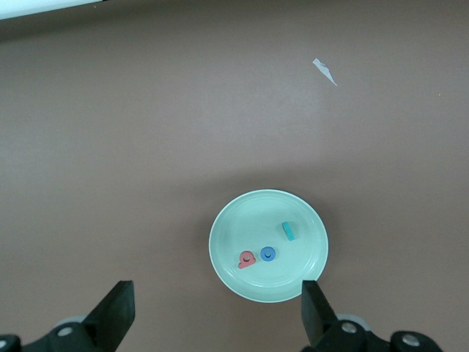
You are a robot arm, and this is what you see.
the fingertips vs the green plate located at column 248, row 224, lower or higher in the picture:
lower
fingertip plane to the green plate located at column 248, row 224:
32.4 centimeters
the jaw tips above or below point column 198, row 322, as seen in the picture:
above
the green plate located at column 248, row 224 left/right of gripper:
right
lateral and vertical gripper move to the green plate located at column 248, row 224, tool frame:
2.9 centimeters right / 4.4 centimeters down
